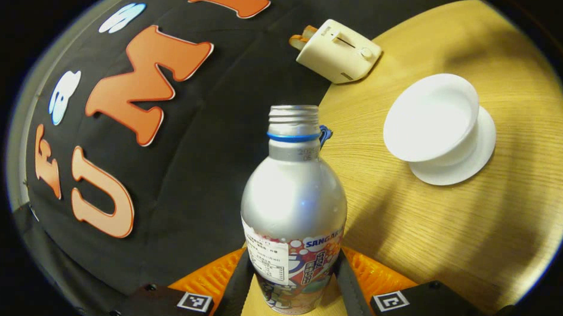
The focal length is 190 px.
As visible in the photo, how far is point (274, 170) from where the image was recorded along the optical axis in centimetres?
9.4

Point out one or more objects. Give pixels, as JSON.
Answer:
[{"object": "silver water bottle", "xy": [293, 203]}, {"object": "cup", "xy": [428, 116]}]

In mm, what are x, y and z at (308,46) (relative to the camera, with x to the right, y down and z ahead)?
(53, -269, 335)

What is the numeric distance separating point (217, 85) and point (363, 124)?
411 millimetres

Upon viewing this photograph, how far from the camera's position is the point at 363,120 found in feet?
0.94

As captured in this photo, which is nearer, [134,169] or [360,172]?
[360,172]

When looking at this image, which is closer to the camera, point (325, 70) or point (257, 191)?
point (257, 191)

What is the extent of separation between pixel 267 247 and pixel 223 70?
1.803ft

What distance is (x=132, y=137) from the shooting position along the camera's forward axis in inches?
16.73

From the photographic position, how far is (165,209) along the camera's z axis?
475mm

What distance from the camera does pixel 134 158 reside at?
0.43m

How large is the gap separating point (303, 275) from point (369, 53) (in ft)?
1.40

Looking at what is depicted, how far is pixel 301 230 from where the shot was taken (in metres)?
0.08

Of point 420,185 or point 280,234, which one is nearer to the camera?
point 280,234

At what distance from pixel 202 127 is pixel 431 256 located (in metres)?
0.54

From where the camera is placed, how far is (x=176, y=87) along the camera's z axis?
448 mm

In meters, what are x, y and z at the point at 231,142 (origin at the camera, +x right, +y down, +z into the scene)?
(-0.139, -0.049, 0.517)

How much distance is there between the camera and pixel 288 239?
84 mm
